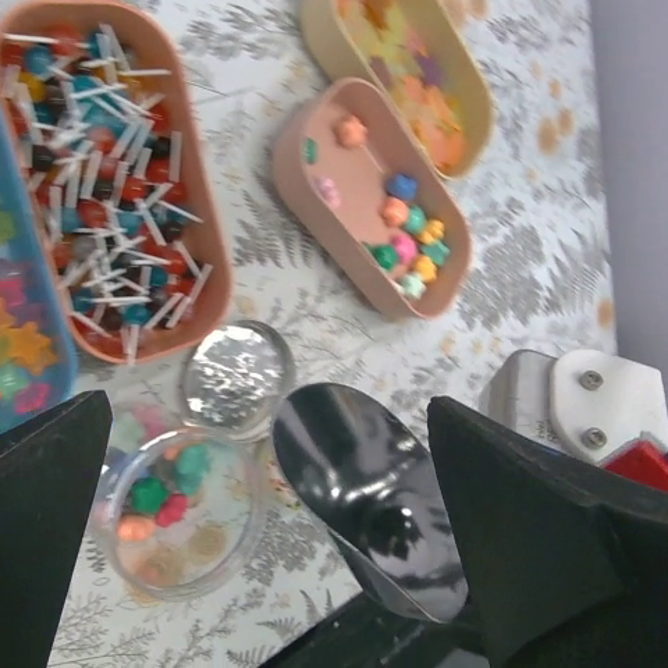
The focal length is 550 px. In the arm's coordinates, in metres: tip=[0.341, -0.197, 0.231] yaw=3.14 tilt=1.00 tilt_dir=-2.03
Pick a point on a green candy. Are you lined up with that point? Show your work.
Green candy: at (148, 494)
Going straight down, the gripper lands at: (71, 362)
Offset right in the image ≈ 0.040 m
Offset up in the image ≈ -0.081 m
Image right, in the arm's axes = (cos(yaw), sin(yaw)) = (cos(3.14), sin(3.14)) = (-1.000, 0.002)
Image up, in the arm's axes = (-sin(yaw), cos(yaw)) = (-0.002, -1.000)
Move = offset right × image right + offset up × image up = 0.040 × (-1.000, 0.002) + (-0.081) × (-0.002, -1.000) = (-0.040, 0.081) m
New position = tip + move = (0.341, -0.197) + (-0.040, 0.081) = (0.301, -0.116) m
Distance to move = √((-0.040)² + 0.081²) = 0.090 m
Lined up (within 0.02 m)? 0.090 ≥ 0.02, so no
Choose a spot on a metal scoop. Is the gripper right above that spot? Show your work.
Metal scoop: at (395, 560)
Going straight down, the gripper lands at: (71, 362)
Offset right in the image ≈ 0.085 m
Offset up in the image ≈ -0.075 m
Image right, in the arm's axes = (cos(yaw), sin(yaw)) = (cos(3.14), sin(3.14)) = (-1.000, 0.002)
Image up, in the arm's axes = (-sin(yaw), cos(yaw)) = (-0.002, -1.000)
Move = offset right × image right + offset up × image up = 0.085 × (-1.000, 0.002) + (-0.075) × (-0.002, -1.000) = (-0.085, 0.075) m
New position = tip + move = (0.341, -0.197) + (-0.085, 0.075) = (0.256, -0.122) m
Distance to move = √((-0.085)² + 0.075²) = 0.113 m
Lined up (within 0.02 m)? 0.113 ≥ 0.02, so no
